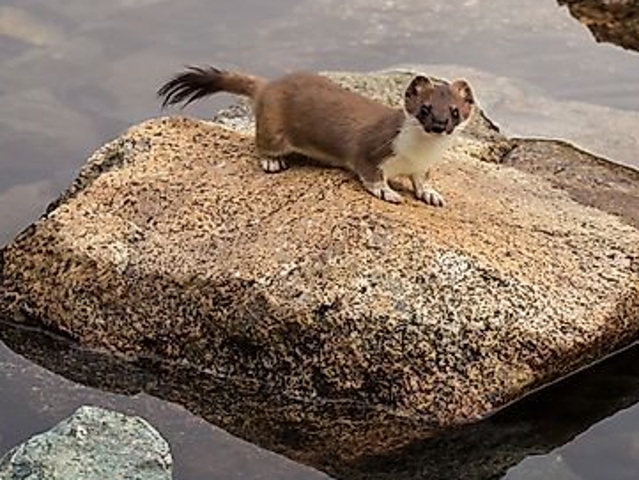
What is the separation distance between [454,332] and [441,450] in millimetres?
565

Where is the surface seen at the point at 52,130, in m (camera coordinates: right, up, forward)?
(-1.91, 0.78, 10.17)

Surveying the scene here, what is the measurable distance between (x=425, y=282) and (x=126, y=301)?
1556mm

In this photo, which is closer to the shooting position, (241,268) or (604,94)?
(241,268)

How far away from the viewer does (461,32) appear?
11.7 meters

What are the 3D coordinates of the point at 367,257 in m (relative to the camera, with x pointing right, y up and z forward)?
(0.23, -0.09, 6.97)

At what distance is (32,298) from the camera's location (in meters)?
7.62

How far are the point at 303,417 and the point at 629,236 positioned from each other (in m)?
2.03

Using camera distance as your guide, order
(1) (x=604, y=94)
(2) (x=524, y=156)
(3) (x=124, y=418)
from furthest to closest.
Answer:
(1) (x=604, y=94) → (2) (x=524, y=156) → (3) (x=124, y=418)

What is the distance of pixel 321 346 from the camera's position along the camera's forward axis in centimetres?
690

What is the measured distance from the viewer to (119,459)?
19.4ft

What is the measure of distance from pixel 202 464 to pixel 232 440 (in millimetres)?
210

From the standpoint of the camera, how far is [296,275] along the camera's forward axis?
6977 millimetres

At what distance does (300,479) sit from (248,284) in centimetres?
100

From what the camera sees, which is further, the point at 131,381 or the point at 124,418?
the point at 131,381

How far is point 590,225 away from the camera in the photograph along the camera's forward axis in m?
7.65

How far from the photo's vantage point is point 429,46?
1147cm

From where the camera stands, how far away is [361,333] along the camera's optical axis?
684 centimetres

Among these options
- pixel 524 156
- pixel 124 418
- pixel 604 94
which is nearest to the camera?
pixel 124 418

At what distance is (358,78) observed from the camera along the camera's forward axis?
377 inches

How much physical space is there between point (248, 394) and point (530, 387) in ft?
4.53

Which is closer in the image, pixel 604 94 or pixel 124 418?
pixel 124 418

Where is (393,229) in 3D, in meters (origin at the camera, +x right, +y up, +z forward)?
(0.37, 0.05, 7.10)
